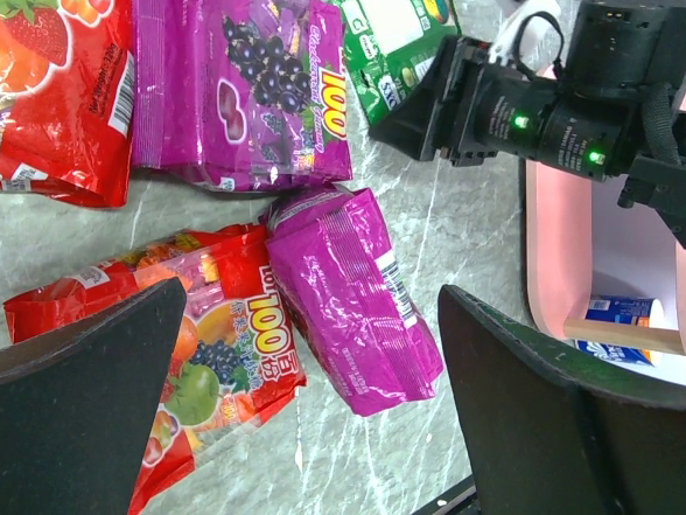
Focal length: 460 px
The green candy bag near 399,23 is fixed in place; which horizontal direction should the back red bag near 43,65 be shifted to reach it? Right
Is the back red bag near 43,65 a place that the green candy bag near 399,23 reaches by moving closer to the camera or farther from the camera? Closer
